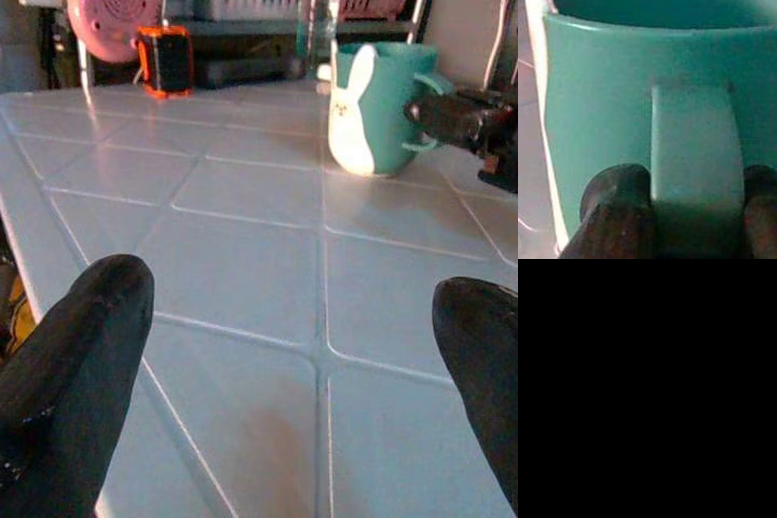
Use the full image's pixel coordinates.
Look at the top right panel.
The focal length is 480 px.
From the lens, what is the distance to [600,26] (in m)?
0.101

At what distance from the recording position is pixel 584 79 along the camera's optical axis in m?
0.107

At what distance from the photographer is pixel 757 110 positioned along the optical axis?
10.6 centimetres

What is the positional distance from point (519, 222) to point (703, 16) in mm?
107

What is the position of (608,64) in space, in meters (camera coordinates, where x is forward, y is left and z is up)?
(0.101, 0.008, 0.013)

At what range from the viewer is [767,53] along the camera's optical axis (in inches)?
3.96

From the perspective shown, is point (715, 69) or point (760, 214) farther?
point (715, 69)

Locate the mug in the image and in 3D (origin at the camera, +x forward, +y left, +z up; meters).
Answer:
[692,57], at (0.096, -0.009, 0.014)

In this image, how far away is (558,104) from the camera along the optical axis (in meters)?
0.119

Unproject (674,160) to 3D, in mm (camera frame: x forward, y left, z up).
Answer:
(79, -4, -5)

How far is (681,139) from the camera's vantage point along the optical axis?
83mm

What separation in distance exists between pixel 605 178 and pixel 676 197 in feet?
0.062

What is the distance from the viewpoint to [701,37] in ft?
0.313

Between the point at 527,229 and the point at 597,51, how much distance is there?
10.5 centimetres

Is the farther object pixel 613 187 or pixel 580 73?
pixel 580 73

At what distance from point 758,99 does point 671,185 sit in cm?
3.8

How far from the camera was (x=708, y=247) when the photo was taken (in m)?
0.076
